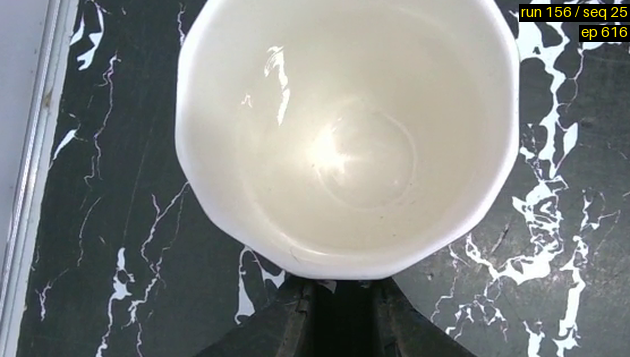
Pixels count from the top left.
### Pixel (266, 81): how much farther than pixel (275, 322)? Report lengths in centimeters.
3.2

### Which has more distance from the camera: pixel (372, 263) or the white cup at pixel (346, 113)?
white cup at pixel (346, 113)

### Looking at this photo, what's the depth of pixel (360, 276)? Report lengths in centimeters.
10.7

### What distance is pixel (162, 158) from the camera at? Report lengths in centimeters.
26.2

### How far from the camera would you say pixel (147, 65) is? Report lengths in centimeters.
27.0

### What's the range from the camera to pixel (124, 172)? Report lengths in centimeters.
26.4

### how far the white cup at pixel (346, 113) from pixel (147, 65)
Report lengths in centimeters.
16.3

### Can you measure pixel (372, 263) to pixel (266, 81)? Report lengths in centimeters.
5.5

